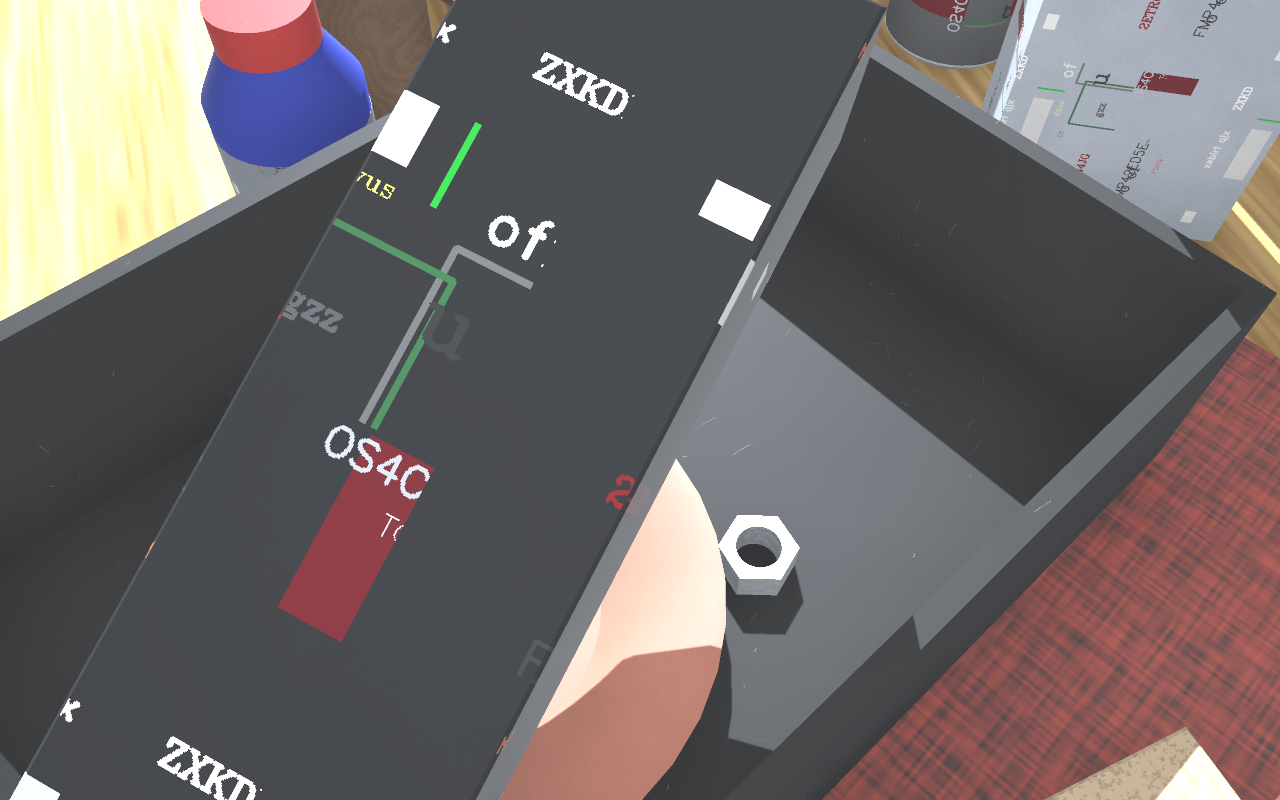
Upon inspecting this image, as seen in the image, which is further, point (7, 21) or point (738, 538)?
point (7, 21)

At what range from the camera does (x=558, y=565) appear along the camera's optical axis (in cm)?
18.2

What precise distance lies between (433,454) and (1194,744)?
0.643 ft

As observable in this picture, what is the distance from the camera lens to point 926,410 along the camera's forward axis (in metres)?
0.339

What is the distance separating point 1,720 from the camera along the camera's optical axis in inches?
11.00

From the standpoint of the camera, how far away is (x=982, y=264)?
0.336 m

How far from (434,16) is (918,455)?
0.898 feet

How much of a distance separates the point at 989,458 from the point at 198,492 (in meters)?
0.229

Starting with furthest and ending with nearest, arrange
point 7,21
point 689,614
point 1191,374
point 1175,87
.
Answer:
point 7,21 > point 1175,87 > point 689,614 > point 1191,374

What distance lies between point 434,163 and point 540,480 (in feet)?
0.192

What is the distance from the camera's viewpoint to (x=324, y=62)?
311 millimetres

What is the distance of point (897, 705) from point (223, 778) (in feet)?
0.490

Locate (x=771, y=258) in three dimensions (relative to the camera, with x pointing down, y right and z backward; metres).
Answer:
(-0.029, 0.027, -0.225)

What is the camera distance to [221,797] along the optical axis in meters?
0.181

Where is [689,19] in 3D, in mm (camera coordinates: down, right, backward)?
(-66, 9, -192)

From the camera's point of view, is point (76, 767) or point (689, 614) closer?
point (76, 767)

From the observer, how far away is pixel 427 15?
0.379 meters

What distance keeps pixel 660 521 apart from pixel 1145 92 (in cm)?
20.3

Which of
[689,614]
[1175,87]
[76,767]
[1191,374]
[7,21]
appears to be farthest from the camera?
[7,21]

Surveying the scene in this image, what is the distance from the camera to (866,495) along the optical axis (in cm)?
32.1

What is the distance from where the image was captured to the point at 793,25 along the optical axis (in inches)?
7.52

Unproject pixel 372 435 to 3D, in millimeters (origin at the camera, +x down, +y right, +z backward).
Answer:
(6, -45, -187)
